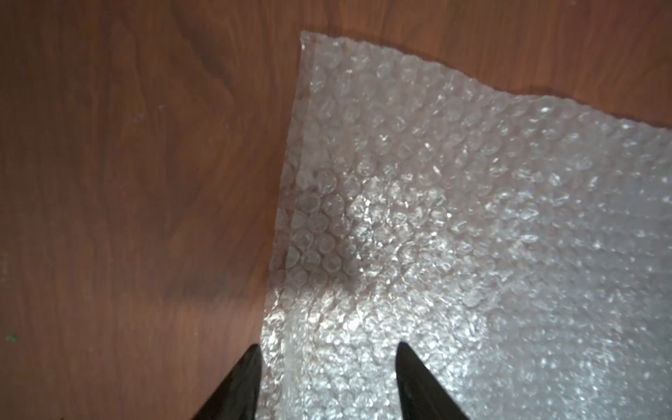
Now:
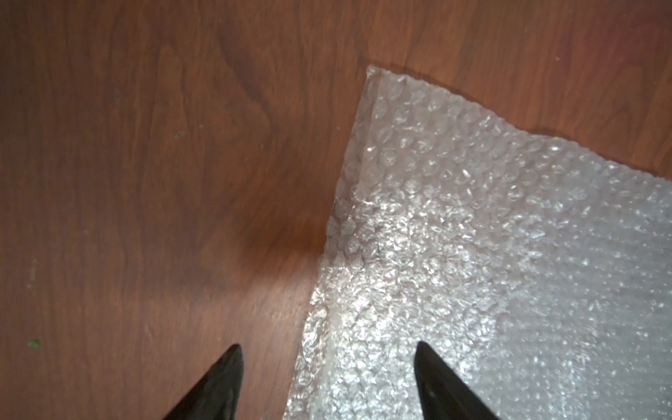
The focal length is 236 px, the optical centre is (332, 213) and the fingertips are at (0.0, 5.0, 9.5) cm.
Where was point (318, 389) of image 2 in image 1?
[283, 397]
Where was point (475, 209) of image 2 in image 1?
[447, 190]
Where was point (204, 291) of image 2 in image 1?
[177, 283]
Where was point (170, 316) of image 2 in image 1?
[144, 310]
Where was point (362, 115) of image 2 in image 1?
[301, 90]
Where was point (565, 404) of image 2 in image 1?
[586, 412]
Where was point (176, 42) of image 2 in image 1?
[127, 16]
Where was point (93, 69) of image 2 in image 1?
[45, 51]
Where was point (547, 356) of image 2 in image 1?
[558, 357]
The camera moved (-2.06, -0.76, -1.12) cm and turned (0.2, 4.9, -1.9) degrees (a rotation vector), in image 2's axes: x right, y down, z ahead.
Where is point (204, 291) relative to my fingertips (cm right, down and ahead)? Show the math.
Same point in image 1: (177, 283)
Lens distortion: small
Without the rotation = (177, 283) rotated by (-0.2, -4.9, 1.9) degrees = (144, 283)
Shift in x = 144 - 204 = -60 px
Pixels from centre = 144 - 332 = -188 px
Depth = (focal length * move right - pixels from centre * move ahead) / shift = (236 * (-2.06) - (-188) * (-1.12)) / (-60) = (-486.16 - 210.56) / (-60) = -696.72 / (-60) = 11.6 cm
Right of the camera: about -6.3 cm
Down from the camera: about 3.6 cm
Offset = (right, down, depth) - fingertips = (-6.3, 3.6, 11.6) - (0.0, 5.0, 9.5) = (-6.3, -1.4, 2.1) cm
Between the fingers? no
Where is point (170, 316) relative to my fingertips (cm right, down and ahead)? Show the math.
Same point in image 1: (144, 310)
Lens distortion: small
Without the rotation = (144, 310) rotated by (-0.2, -4.9, 1.9) degrees = (105, 311)
Shift in x = 105 - 170 = -65 px
Pixels from centre = 105 - 332 = -227 px
Depth = (focal length * move right - pixels from centre * move ahead) / shift = (236 * (-2.06) - (-227) * (-1.12)) / (-65) = (-486.16 - 254.24) / (-65) = -740.4 / (-65) = 11.4 cm
Right of the camera: about -7.8 cm
Down from the camera: about 4.7 cm
Offset = (right, down, depth) - fingertips = (-7.8, 4.7, 11.4) - (0.0, 5.0, 9.5) = (-7.8, -0.3, 1.9) cm
Between the fingers? no
